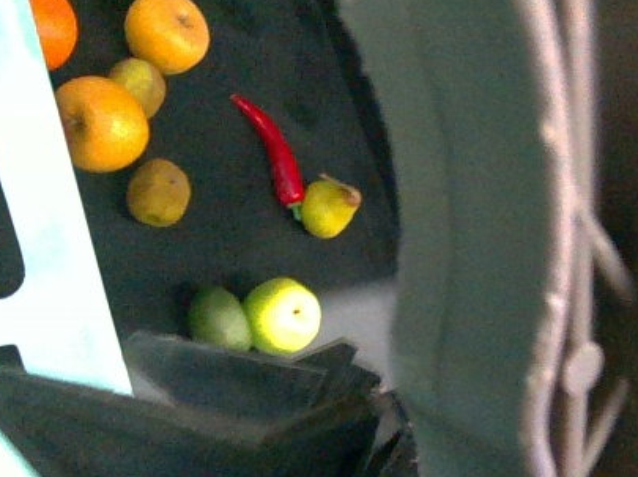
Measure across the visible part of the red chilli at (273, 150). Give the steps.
True span ≈ 13.5 cm
Edges: (251, 102), (297, 203)
Span in the image = √((297 - 251)² + (203 - 102)²) = 111 px
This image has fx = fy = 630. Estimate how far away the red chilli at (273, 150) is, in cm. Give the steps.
Depth = focal length · true span / span in the image = 630 · 13.5 / 111 = 76.6 cm
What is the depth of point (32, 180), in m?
0.20
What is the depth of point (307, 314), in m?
0.63
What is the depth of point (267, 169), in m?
0.74
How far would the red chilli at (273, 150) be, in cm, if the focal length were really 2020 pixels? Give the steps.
Depth = focal length · true span / span in the image = 2020 · 13.5 / 111 = 245.7 cm
